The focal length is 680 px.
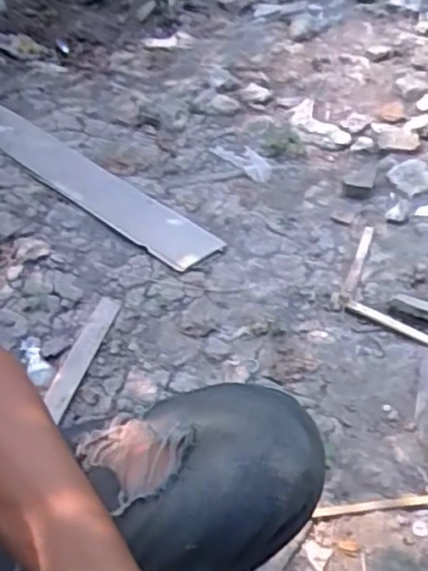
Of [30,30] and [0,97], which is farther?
[30,30]

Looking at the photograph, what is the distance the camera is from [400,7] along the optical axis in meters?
1.882

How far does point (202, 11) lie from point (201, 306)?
116.4 centimetres

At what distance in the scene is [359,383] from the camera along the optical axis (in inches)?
42.64

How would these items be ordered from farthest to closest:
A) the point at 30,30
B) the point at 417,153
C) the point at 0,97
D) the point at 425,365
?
the point at 30,30
the point at 0,97
the point at 417,153
the point at 425,365

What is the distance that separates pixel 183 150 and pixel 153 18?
76.0cm

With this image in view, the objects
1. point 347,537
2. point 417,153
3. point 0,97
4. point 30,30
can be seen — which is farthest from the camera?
point 30,30

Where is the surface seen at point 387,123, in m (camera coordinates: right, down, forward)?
(0.389, -0.360, 1.549)

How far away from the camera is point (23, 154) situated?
4.959 feet

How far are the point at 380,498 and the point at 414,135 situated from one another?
2.839 ft

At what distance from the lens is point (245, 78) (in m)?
1.732

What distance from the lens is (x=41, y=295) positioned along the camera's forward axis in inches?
47.42

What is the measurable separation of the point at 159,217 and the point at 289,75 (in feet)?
1.960

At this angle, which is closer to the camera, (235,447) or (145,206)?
(235,447)

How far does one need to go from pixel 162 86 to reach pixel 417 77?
61.5 centimetres

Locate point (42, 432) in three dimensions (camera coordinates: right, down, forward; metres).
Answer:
(-0.106, 0.091, 0.416)

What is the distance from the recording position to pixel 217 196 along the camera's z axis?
55.95 inches

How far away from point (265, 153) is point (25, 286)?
619mm

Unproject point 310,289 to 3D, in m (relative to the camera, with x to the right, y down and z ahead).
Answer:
(0.175, 0.008, 1.228)

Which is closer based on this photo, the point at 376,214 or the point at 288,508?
the point at 288,508

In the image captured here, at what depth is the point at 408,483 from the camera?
37.00 inches

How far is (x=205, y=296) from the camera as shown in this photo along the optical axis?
120.9 cm

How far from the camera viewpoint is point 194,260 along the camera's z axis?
124.8 cm
